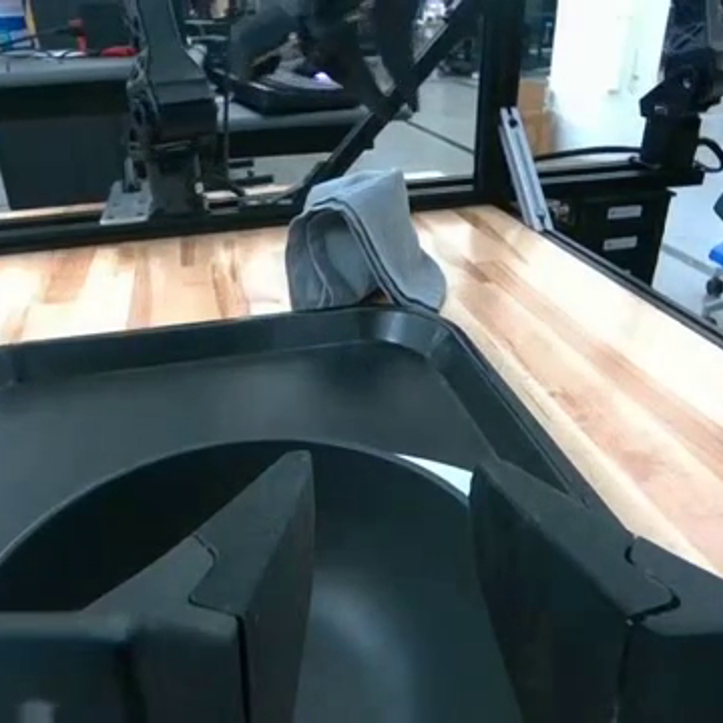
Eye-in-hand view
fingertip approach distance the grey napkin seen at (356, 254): 42.1 centimeters
